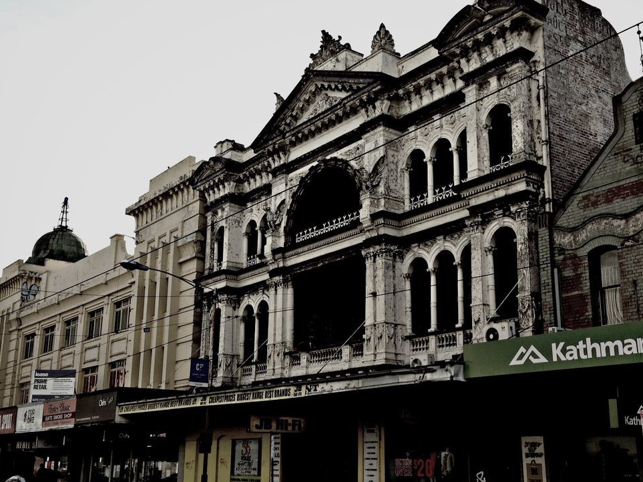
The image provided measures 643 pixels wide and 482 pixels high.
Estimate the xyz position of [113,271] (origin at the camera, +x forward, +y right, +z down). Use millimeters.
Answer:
(42929, -11464, 1683)

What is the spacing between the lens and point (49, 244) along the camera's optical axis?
2359 inches

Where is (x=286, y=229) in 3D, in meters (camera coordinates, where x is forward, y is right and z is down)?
(30.31, -1.38, -0.43)

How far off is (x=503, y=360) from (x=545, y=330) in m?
2.38

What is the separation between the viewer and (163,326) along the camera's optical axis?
37116 mm

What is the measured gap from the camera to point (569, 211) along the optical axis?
19835 millimetres

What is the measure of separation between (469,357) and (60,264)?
40.5 m

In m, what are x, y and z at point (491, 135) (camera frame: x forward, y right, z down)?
(23.49, 5.18, -3.21)

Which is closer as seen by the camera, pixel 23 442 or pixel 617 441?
pixel 617 441

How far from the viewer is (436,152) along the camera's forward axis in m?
25.5

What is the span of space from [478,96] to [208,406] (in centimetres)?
1387

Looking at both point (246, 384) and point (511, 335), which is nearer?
point (511, 335)

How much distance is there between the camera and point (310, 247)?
28553 millimetres

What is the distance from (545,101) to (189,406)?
16.6 meters

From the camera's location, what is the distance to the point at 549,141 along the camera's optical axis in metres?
21.7

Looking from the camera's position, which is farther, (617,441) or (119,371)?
(119,371)

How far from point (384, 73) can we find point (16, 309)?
36731 mm

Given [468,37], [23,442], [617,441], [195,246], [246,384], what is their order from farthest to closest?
[23,442] → [195,246] → [246,384] → [468,37] → [617,441]

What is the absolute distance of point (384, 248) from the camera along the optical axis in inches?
998

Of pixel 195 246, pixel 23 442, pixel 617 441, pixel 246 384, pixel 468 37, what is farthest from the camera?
pixel 23 442

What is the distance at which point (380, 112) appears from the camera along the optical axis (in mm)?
26642

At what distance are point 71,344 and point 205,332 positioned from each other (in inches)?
622

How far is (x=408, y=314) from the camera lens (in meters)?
25.1
